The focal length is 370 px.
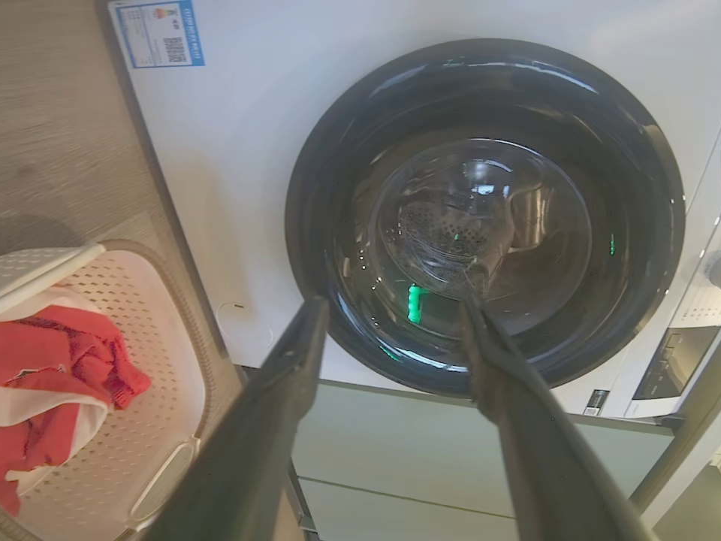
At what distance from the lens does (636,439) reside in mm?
594

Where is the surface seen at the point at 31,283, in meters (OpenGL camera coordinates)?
(-0.251, -0.010, -0.301)

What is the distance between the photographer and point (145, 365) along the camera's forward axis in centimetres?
51.1

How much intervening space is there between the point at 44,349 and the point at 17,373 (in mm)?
34

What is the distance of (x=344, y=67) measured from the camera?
398 mm

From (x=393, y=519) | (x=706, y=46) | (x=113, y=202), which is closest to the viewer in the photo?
(x=706, y=46)

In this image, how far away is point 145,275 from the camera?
41.6 centimetres

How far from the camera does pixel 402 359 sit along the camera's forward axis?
0.572m

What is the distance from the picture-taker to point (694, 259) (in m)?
0.388

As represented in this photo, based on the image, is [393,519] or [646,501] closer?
[646,501]

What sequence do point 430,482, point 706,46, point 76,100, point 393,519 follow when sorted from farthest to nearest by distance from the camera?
point 393,519
point 430,482
point 76,100
point 706,46

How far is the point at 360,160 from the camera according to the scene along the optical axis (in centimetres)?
43.6

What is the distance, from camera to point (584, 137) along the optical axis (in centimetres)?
33.4

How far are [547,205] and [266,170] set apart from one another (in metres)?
0.361

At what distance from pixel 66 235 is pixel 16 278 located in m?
0.188

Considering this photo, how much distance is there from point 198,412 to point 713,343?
69.8 cm

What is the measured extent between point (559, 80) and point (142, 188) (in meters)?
0.562

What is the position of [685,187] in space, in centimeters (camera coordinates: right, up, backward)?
(34.8, 8.9, -35.1)

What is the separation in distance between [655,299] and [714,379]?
9.06 inches

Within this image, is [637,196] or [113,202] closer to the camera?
[637,196]

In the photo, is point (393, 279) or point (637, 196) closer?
point (637, 196)

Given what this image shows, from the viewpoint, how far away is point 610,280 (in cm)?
41.2

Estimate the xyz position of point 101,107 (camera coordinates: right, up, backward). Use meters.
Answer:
(-0.334, 0.210, -0.495)
